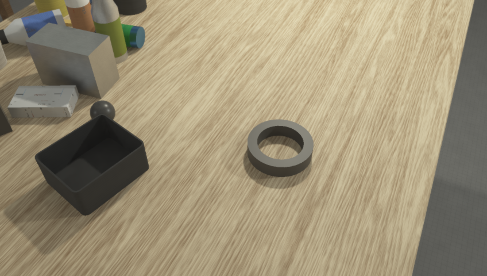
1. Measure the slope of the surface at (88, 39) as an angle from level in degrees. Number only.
0
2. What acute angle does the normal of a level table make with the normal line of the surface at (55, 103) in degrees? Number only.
0
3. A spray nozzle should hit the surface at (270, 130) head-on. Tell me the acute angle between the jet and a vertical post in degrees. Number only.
89
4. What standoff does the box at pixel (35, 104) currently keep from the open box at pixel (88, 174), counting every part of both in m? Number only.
0.091
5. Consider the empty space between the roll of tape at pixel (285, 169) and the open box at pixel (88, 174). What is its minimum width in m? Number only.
0.161
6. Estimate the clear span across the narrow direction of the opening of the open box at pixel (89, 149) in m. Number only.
0.103
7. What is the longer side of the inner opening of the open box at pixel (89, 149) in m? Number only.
0.122
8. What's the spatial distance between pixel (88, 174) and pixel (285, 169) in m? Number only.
0.311
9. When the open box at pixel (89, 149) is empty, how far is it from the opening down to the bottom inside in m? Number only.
0.053
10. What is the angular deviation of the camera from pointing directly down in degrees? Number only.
44
